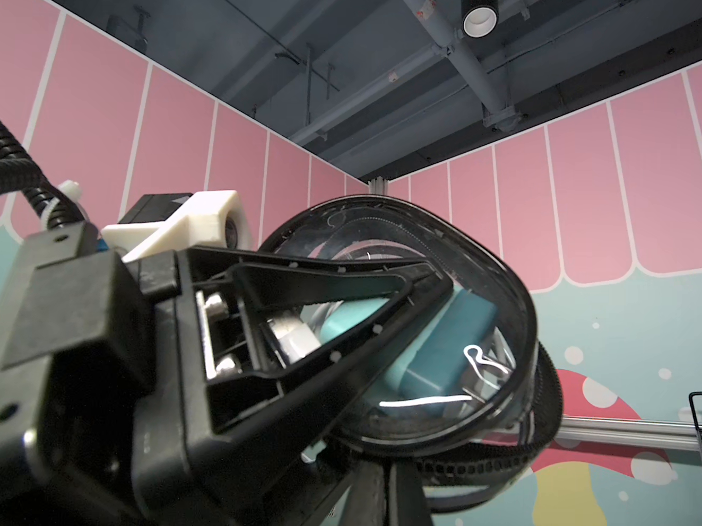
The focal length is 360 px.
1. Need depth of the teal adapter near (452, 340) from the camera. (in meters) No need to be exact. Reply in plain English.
Measured from the camera, the teal adapter near (452, 340) is 0.10 meters away.
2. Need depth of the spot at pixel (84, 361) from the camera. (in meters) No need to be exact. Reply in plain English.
Measured from the camera, the spot at pixel (84, 361) is 0.06 meters away.
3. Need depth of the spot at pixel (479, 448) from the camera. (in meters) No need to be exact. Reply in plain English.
Measured from the camera, the spot at pixel (479, 448) is 0.09 meters away.
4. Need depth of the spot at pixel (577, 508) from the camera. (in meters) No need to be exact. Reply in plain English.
Measured from the camera, the spot at pixel (577, 508) is 0.50 meters away.
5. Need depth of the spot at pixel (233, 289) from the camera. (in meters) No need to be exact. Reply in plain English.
Measured from the camera, the spot at pixel (233, 289) is 0.10 meters away.
